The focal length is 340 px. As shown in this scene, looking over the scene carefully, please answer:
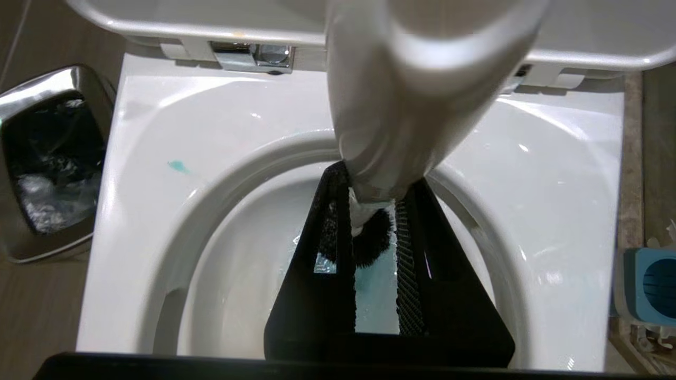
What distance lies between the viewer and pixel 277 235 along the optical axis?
0.37 metres

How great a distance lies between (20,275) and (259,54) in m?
0.56

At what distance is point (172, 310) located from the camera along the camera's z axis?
0.932 ft

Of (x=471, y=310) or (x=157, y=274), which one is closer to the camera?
(x=471, y=310)

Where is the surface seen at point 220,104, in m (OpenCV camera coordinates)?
(-0.094, -0.067, 0.267)

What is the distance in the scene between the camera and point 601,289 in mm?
241

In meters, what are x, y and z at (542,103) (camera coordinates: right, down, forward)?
(0.152, -0.066, 0.256)

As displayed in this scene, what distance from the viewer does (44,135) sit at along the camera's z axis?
1.451 ft

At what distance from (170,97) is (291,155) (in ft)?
0.34

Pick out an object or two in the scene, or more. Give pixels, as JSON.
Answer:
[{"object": "toilet brush", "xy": [369, 233]}]

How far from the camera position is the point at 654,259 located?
0.46 meters

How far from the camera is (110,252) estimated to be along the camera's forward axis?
254 mm

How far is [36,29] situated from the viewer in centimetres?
49.0

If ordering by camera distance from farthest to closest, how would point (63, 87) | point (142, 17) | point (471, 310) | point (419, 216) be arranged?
point (63, 87) > point (142, 17) > point (419, 216) > point (471, 310)

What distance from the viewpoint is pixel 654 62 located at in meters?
0.22

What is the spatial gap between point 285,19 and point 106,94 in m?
0.32

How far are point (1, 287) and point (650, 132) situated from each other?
3.610 feet

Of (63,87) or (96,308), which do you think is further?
(63,87)
